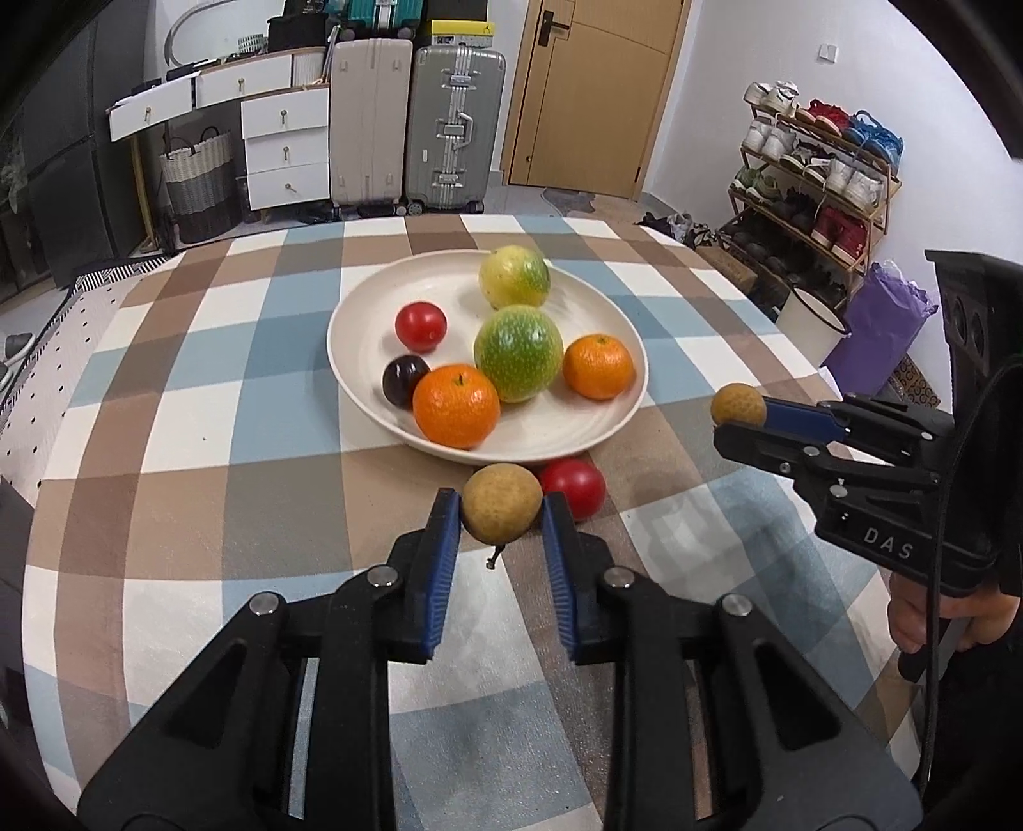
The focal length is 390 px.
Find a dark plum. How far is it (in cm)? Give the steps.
Position in the image: (405, 381)
Endpoints: (389, 402), (415, 354)
Apparent span = sqrt((415 - 389)**2 + (402 - 354)**2) = 55 px
True span ~ 3.0 cm
Distance = focal length * true span / apparent span = 390 * 3.0 / 55 = 21.3 cm
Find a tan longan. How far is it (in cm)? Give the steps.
Position in the image: (502, 502)
Endpoints: (471, 535), (530, 471)
Apparent span = sqrt((530 - 471)**2 + (535 - 471)**2) = 87 px
True span ~ 2.8 cm
Distance = focal length * true span / apparent span = 390 * 2.8 / 87 = 12.6 cm
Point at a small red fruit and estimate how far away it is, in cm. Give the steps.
Position in the image: (421, 326)
Endpoints: (402, 307), (439, 344)
Apparent span = sqrt((439 - 402)**2 + (344 - 307)**2) = 52 px
True span ~ 3.3 cm
Distance = focal length * true span / apparent span = 390 * 3.3 / 52 = 24.8 cm
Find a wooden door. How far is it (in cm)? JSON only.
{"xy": [595, 96], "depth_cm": 194.2}
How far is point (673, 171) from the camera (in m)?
2.294
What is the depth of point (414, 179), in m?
1.497
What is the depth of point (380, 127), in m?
1.284
